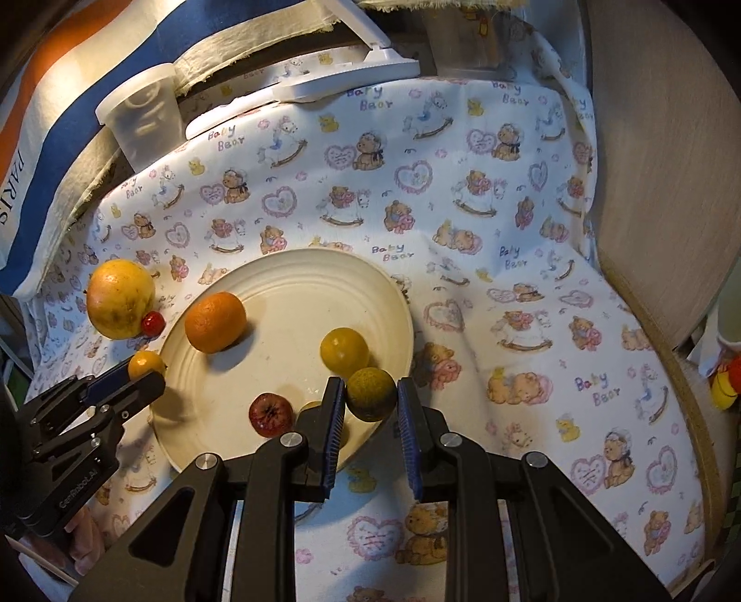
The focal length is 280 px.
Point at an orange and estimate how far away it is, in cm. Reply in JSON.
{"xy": [217, 318], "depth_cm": 17.7}
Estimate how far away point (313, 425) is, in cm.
8.5
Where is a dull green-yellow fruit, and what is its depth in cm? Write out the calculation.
Position in the image: (371, 387)
Edges: (372, 367), (372, 422)
Apparent span = 422 - 367 = 55 px
Physical span ≈ 2.3 cm
Depth = focal length × physical span / apparent span = 280 × 2.3 / 55 = 11.7 cm
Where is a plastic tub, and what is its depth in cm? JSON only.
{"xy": [160, 124], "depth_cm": 18.8}
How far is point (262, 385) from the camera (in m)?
0.18
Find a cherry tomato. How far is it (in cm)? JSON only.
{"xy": [153, 322], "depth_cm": 22.9}
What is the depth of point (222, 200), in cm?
24.3
